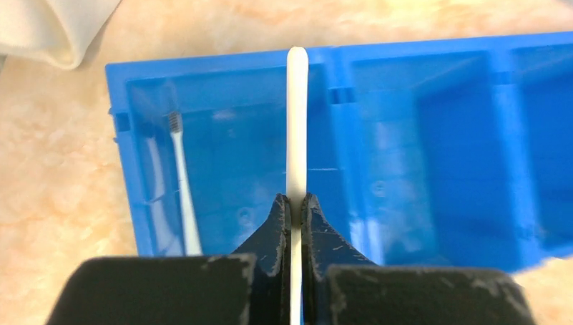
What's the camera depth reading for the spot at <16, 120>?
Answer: 0.277 m
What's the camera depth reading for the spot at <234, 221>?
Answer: 0.313 m
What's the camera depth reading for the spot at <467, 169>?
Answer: 0.298 m
